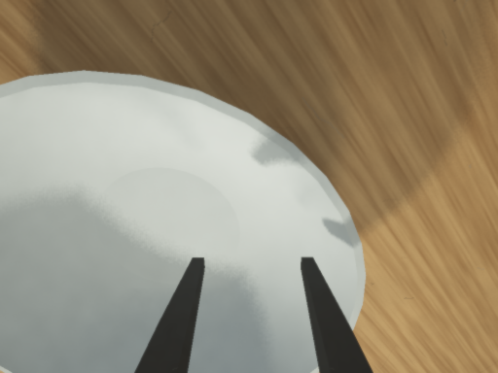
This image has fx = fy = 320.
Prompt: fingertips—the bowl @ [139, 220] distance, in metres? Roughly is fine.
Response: 0.07 m.

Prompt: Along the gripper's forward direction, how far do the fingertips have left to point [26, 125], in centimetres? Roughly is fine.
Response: 1 cm.

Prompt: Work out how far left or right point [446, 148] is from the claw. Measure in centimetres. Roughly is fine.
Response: Right: 9 cm.

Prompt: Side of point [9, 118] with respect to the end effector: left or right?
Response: Left.

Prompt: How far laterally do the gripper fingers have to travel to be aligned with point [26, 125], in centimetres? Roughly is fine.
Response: Left: 8 cm.

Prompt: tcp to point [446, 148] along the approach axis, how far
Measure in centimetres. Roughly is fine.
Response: 4 cm.

